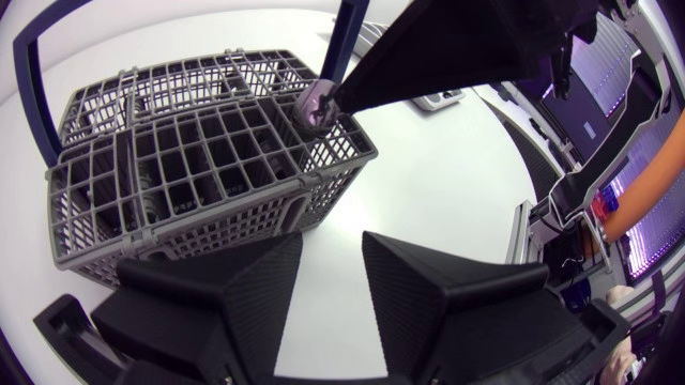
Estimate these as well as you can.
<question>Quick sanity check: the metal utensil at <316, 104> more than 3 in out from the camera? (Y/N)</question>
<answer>Y.</answer>
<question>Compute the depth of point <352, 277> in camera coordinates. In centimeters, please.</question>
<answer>23.1 cm.</answer>
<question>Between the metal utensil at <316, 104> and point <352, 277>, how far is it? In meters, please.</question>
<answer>0.175 m.</answer>
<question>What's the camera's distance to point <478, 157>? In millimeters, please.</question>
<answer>487 mm.</answer>
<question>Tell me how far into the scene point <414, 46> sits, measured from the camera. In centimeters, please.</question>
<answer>7.9 cm.</answer>
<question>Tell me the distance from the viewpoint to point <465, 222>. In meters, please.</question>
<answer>0.339 m.</answer>
